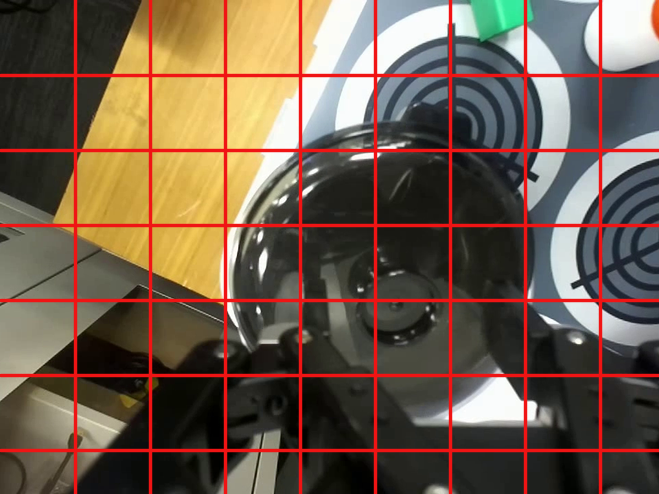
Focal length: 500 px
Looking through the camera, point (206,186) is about 797 mm away.
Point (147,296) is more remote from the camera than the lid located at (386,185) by 847 mm.
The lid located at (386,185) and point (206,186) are 661 mm apart.
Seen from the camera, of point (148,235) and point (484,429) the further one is point (148,235).
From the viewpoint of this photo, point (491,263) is 184 mm away.
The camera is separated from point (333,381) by 98 mm.
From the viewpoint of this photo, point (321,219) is 179 mm away.
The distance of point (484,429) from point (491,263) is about 98 mm.
